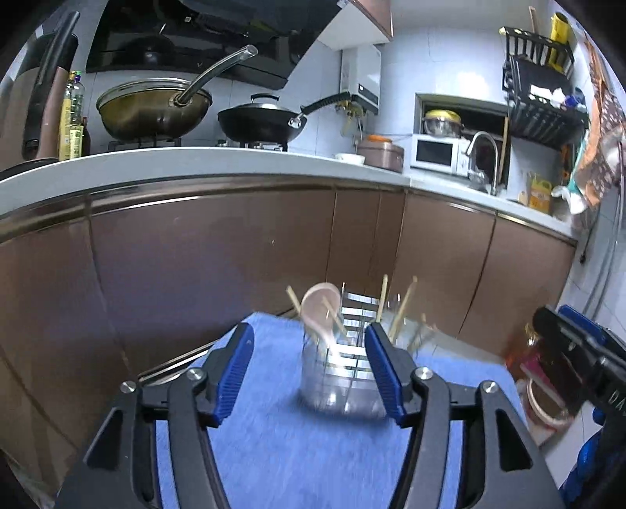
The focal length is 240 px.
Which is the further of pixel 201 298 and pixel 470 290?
pixel 470 290

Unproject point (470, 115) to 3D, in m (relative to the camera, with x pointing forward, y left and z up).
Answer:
(1.190, -1.161, 1.066)

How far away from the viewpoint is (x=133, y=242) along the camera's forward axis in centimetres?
28.3

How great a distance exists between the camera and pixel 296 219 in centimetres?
54.4

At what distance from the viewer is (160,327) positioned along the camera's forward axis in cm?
35.3

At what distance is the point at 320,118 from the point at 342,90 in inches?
10.64

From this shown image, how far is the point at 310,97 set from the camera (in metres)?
1.126

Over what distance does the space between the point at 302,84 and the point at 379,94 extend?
2.170ft

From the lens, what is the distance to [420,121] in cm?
139.5

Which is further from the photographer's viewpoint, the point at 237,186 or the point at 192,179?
the point at 237,186

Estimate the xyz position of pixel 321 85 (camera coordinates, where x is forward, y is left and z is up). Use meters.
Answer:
(1.149, -0.071, 1.059)

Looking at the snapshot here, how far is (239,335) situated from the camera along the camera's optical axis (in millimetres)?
106

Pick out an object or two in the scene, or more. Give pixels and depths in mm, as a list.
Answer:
- blue mat (274,450): 231 mm
- wok (153,110): 365 mm
- utensil holder (340,380): 272 mm
- pinkish spoon (321,309): 270 mm
- black pan (262,121): 639 mm
- white countertop (196,165): 317 mm

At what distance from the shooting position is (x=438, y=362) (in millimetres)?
396

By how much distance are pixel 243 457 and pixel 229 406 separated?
236 mm

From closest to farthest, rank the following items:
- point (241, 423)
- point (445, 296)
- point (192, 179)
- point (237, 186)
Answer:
point (241, 423) < point (192, 179) < point (237, 186) < point (445, 296)

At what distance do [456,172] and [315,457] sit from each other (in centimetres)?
160.1

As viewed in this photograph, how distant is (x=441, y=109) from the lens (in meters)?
1.315
